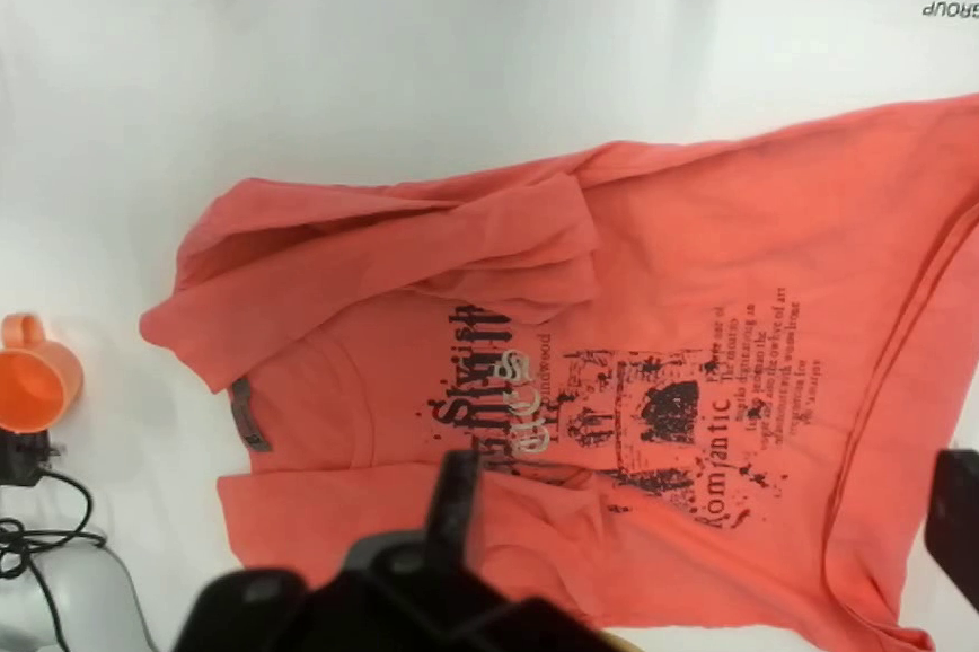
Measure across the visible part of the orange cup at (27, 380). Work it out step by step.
Actual size ≈ 6.3 cm
Edges: (1, 427), (49, 341)
Apparent size = sqrt((49 - 1)^2 + (427 - 341)^2) = 98 px
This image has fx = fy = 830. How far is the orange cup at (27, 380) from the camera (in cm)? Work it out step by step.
Depth = focal length * actual size / apparent size = 830 * 6.3 / 98 = 53.4 cm
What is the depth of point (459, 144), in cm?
47.9
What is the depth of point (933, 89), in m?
0.437
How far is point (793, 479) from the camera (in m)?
0.551
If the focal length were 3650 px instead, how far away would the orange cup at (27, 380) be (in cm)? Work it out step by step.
Depth = focal length * actual size / apparent size = 3650 * 6.3 / 98 = 234.6 cm
